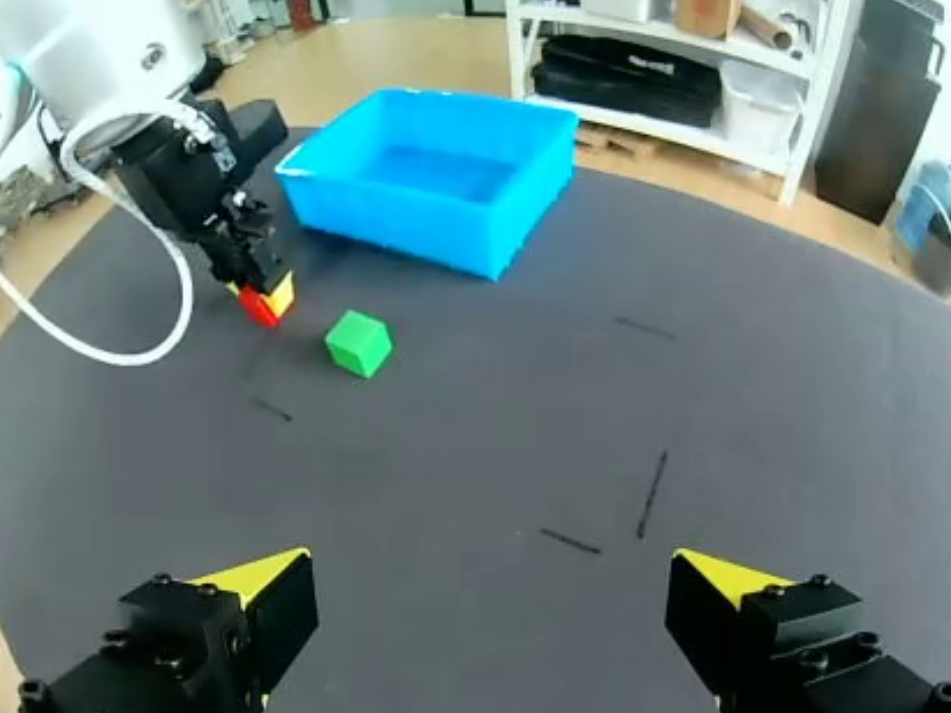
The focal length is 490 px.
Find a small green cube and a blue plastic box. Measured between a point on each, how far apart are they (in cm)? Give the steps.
Small green cube: at (357, 341), depth ≈ 31.7 cm
Blue plastic box: at (445, 179), depth ≈ 45.0 cm
Offset across the image ≈ 18.0 cm
Depth offset = 45.0 − 31.7 = 13.3 cm
Distance = √(offset across the image² + depth offset²) = √(18.0² + 13.3²) = 22.4 cm
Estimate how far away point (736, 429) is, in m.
0.294
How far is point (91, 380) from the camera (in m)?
0.350
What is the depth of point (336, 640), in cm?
23.8
